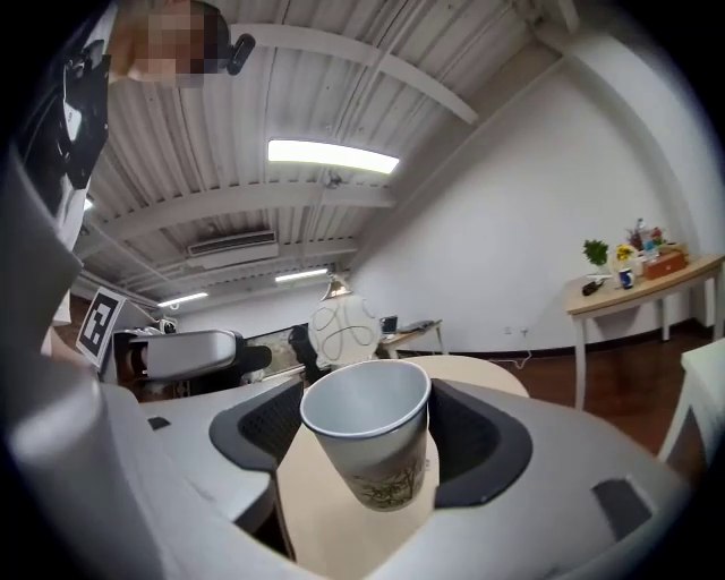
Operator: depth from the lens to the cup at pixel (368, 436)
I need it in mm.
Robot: 60
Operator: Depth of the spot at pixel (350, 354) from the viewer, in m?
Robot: 0.258
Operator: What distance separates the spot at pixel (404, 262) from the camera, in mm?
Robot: 2945
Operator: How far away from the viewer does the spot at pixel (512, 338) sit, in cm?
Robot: 161.4
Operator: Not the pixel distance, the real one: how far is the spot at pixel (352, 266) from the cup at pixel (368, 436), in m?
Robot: 4.698
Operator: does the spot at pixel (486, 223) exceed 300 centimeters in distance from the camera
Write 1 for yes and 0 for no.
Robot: 0
